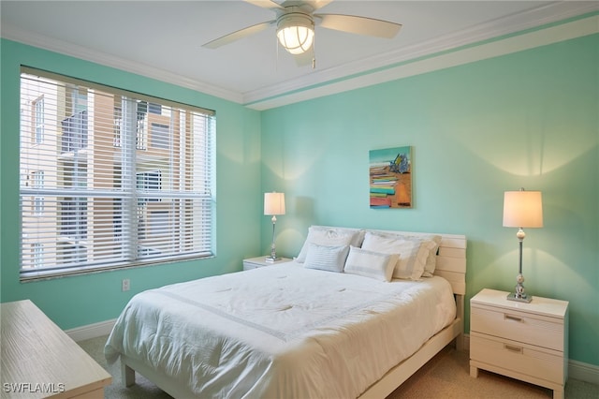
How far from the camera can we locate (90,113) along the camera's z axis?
3342 mm

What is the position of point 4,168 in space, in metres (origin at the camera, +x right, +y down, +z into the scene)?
(-2.38, -0.25, 2.83)

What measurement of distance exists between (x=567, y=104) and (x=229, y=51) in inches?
111

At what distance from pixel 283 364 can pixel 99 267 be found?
8.63ft

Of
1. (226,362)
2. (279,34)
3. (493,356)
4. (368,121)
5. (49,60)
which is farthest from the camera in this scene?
(368,121)

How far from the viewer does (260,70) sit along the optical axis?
146 inches

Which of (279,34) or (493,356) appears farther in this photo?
(493,356)

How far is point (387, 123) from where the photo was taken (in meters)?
3.63

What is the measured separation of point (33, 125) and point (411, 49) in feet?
10.9

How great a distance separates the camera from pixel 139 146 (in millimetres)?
3705

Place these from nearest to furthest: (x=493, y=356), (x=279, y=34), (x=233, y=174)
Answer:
(x=279, y=34) → (x=493, y=356) → (x=233, y=174)

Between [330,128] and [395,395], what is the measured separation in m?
2.78

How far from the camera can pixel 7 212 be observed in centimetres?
283

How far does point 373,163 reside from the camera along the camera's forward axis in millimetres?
3693

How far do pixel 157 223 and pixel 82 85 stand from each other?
1.53 metres

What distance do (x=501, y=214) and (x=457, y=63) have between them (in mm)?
1373

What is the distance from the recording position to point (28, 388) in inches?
36.2

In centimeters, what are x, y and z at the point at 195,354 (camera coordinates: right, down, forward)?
(-55, 81, 183)

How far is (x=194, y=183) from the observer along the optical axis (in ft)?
13.9

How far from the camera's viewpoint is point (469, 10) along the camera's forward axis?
8.16ft

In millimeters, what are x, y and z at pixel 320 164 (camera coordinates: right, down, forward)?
(252, -420, 4199)

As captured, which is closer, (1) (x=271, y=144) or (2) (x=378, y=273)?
(2) (x=378, y=273)

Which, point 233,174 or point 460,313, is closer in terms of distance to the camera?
point 460,313
